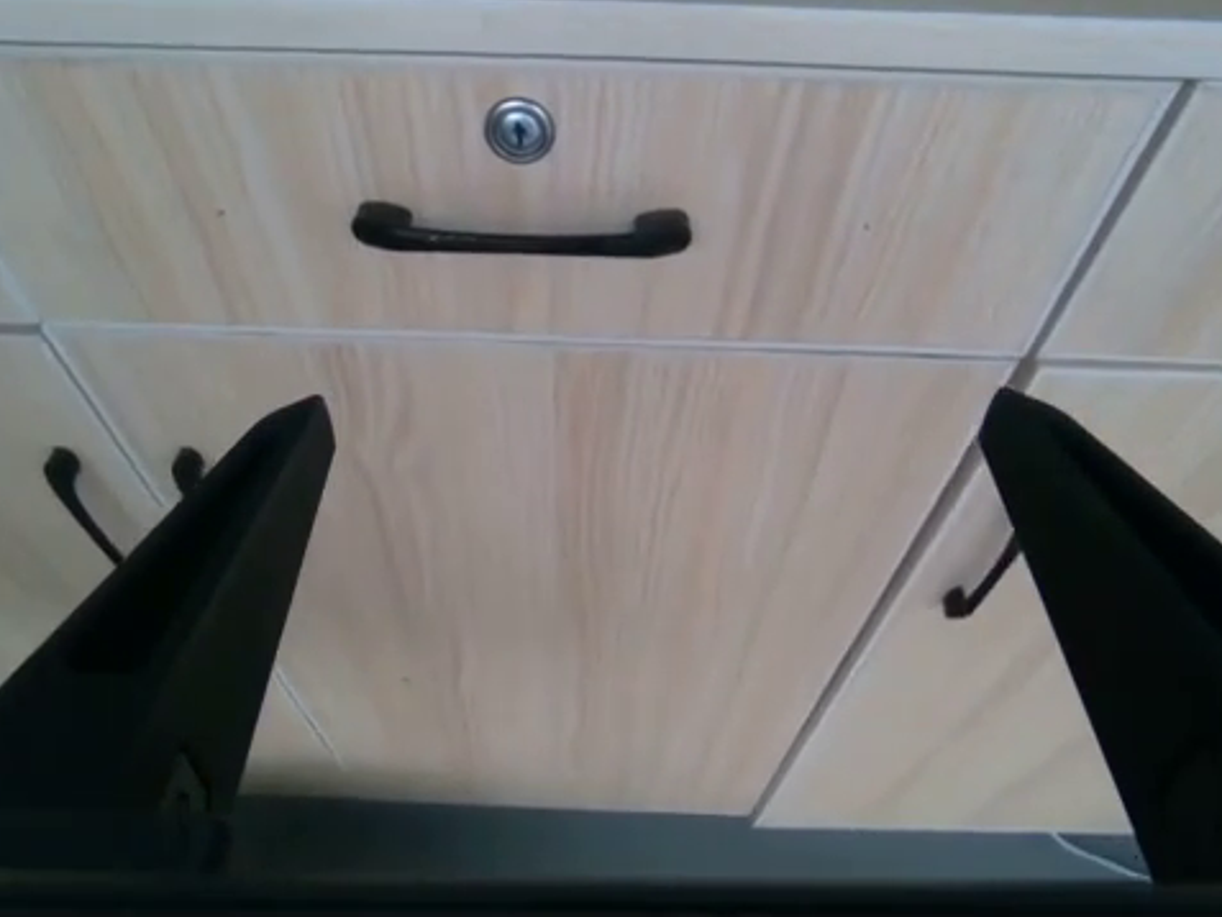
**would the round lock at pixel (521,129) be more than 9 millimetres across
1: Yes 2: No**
1

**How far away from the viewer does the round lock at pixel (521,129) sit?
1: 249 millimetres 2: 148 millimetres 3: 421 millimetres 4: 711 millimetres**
1

